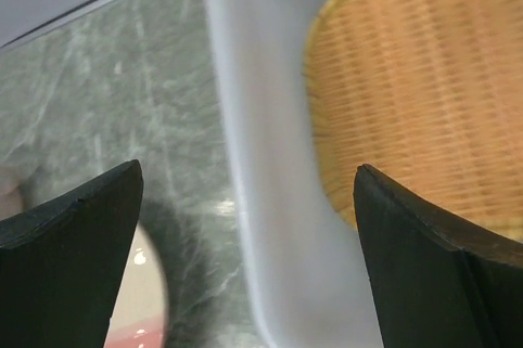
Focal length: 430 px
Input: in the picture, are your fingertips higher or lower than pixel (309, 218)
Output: higher
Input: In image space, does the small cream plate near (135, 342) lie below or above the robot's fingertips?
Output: below
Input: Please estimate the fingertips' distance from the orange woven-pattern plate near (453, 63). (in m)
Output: approximately 0.214 meters
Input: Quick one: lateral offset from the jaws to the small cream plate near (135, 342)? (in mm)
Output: 112 millimeters to the left
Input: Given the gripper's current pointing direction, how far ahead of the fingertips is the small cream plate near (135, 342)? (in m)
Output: approximately 0.012 meters
